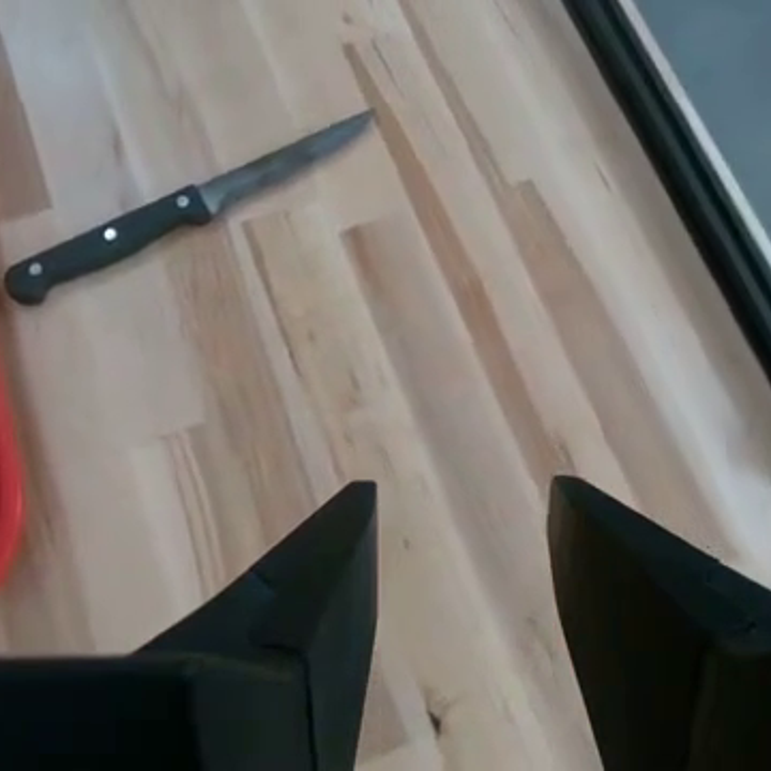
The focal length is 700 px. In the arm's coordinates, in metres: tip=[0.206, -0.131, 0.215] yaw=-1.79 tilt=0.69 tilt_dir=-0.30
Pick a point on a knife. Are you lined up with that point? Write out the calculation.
Knife: at (116, 238)
Spot straight below the gripper: (383, 586)
Gap right in the image ≈ -0.136 m
Gap up in the image ≈ 0.164 m
Image right, in the arm's axes = (cos(yaw), sin(yaw)) = (cos(-1.79), sin(-1.79)) = (-0.217, -0.976)
Image up, in the arm's axes = (-sin(yaw), cos(yaw)) = (0.976, -0.217)
Move = gap right × image right + gap up × image up = -0.136 × (-0.217, -0.976) + 0.164 × (0.976, -0.217) = (0.190, 0.097) m
New position = tip + move = (0.206, -0.131) + (0.190, 0.097) = (0.396, -0.034) m
Length of the move = √(0.190² + 0.097²) = 0.213 m
Lined up (within 0.02 m)? 0.213 ≥ 0.02, so no
